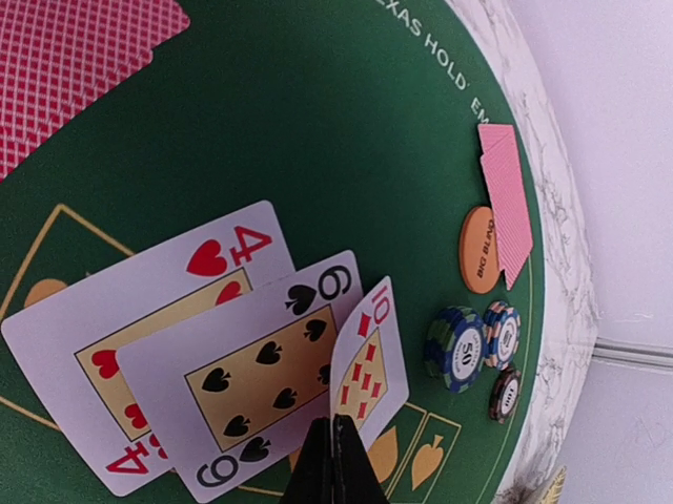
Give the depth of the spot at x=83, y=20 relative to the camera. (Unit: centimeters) 7.2 centimetres
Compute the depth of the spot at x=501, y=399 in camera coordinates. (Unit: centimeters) 21.2 centimetres
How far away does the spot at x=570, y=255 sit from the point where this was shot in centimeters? 33.3 centimetres
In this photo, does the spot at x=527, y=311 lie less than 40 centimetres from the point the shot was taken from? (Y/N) Y
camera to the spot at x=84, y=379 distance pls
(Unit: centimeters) 7.8 centimetres
